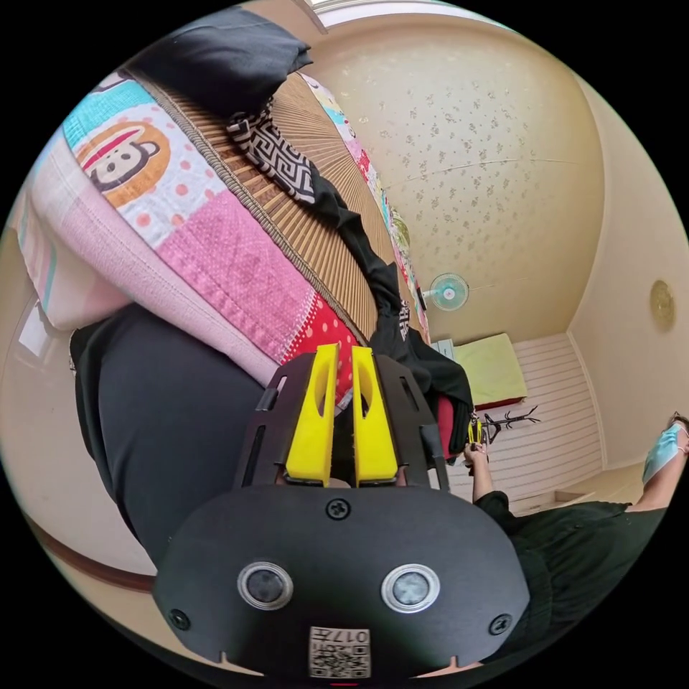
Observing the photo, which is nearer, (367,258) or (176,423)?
(176,423)

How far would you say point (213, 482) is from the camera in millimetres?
117

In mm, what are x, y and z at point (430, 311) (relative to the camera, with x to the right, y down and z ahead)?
(1239, -635, 2893)

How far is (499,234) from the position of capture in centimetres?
177.5

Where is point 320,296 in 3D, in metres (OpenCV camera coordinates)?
(-0.037, -0.076, 0.263)

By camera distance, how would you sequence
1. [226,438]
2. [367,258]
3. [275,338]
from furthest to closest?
1. [367,258]
2. [275,338]
3. [226,438]

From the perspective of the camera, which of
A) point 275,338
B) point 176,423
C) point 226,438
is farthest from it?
point 275,338

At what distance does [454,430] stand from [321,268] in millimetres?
1048

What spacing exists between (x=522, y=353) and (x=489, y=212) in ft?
8.80

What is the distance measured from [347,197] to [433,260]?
2.14 metres

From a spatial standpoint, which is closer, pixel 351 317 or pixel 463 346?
pixel 351 317

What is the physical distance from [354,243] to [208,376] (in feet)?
1.27

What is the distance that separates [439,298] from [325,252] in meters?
2.37

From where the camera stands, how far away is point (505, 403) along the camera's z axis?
2695mm

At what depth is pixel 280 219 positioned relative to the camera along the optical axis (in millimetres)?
212

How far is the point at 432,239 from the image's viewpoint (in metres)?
2.03

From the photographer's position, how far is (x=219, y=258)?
14.2cm

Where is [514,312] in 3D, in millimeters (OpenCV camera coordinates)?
(2749, -672, 2666)

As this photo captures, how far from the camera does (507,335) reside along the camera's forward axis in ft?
9.73

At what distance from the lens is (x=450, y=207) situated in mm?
1678

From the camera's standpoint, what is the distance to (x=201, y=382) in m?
0.13

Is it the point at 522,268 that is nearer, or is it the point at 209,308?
the point at 209,308

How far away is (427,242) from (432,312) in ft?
3.81
